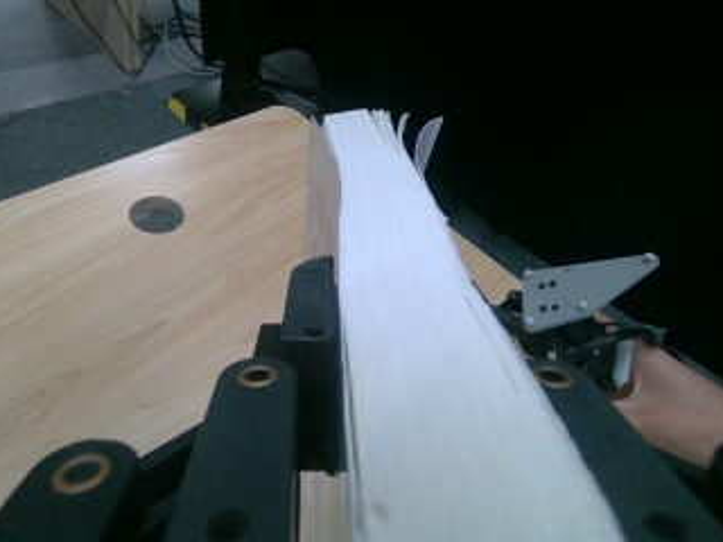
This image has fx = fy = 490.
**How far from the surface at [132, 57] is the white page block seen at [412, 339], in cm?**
180.0 cm

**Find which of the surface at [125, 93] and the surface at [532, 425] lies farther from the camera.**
the surface at [125, 93]

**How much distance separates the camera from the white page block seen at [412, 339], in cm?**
8.1 cm

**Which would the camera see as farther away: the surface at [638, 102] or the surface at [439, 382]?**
the surface at [638, 102]

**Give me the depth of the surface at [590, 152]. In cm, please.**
103.8 cm

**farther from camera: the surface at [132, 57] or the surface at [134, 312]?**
the surface at [132, 57]

